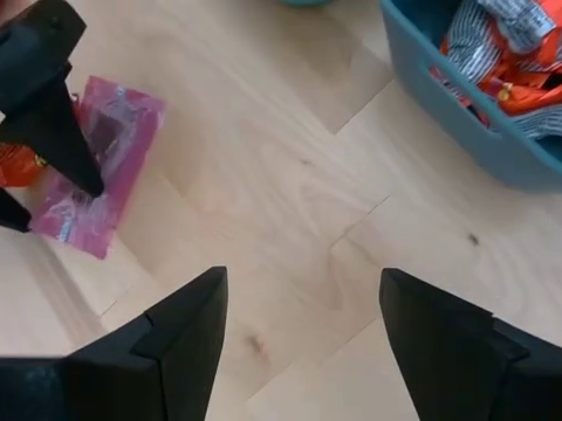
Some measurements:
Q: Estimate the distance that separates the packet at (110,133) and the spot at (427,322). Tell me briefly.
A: roughly 0.236 m
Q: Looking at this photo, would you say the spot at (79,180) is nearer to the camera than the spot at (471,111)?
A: nope
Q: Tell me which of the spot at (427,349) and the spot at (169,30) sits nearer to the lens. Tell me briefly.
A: the spot at (427,349)
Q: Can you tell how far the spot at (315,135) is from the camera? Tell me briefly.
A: The camera is 0.223 m from the spot at (315,135).
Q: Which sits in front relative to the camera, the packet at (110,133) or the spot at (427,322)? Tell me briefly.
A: The spot at (427,322) is the nearer one.
